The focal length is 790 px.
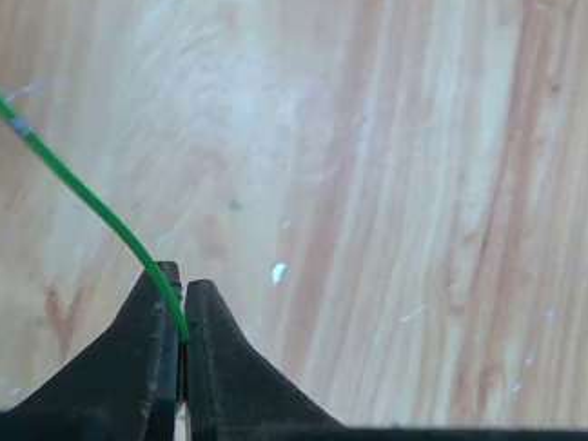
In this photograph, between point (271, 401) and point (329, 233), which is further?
point (329, 233)

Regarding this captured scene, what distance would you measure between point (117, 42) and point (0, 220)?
0.067 m

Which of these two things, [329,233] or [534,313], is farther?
[534,313]

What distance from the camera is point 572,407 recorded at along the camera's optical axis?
28.8 centimetres

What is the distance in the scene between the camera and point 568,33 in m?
0.287

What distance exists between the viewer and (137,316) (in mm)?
116

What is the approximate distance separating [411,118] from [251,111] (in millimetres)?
55

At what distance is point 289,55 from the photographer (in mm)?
259

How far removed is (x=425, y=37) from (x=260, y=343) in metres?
0.117

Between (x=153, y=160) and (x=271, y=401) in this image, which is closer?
(x=271, y=401)

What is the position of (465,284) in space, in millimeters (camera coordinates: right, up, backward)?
(57, -21, -277)

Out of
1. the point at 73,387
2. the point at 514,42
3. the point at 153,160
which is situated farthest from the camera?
the point at 514,42

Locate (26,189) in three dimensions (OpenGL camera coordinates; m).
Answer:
(-0.084, 0.010, -0.237)

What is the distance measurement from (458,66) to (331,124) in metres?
0.050

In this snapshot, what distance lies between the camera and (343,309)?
26.5 centimetres

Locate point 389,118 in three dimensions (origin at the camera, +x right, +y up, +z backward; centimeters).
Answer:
(3.1, 3.4, -26.9)

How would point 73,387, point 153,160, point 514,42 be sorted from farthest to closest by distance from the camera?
point 514,42 > point 153,160 > point 73,387

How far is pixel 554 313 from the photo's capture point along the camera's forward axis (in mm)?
286

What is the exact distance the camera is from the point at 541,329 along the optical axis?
0.285 metres

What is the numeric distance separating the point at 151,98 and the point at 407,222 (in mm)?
95

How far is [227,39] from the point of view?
9.99 inches

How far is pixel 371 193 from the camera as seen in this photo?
0.267 m
